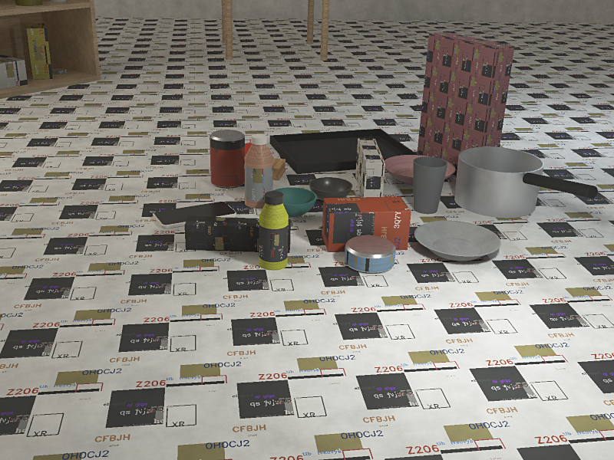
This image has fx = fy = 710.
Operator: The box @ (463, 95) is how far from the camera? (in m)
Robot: 1.55 metres.
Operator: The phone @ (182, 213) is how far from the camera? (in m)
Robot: 1.35 metres.
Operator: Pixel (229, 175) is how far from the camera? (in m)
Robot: 1.49 metres.
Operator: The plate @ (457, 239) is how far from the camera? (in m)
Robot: 1.29 metres.
